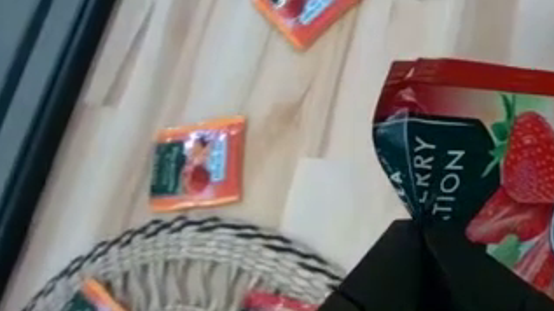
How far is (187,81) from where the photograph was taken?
464mm

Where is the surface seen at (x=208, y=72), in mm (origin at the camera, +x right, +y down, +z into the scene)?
(-51, -65, 456)

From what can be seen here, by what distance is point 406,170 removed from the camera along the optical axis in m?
0.104

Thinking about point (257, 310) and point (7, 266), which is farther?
point (7, 266)

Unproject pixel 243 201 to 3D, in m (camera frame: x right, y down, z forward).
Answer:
(-0.021, 0.032, 0.399)

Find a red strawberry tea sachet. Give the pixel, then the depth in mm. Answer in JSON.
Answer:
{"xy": [509, 193], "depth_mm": 108}

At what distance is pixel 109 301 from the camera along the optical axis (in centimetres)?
41.2

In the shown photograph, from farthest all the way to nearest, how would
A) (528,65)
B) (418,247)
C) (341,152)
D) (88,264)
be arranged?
(88,264) → (341,152) → (528,65) → (418,247)

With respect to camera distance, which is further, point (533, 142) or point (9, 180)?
point (9, 180)

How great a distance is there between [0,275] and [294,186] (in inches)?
9.96

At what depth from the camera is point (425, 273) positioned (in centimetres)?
8.5

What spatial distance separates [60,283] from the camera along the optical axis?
44.5 cm

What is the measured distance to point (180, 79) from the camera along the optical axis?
18.44 inches

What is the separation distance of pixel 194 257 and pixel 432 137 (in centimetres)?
31.2

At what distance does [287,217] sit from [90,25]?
27.2cm

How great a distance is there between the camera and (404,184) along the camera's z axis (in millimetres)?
105

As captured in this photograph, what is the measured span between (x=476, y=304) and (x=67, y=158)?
18.58 inches

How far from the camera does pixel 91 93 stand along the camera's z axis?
0.512 metres
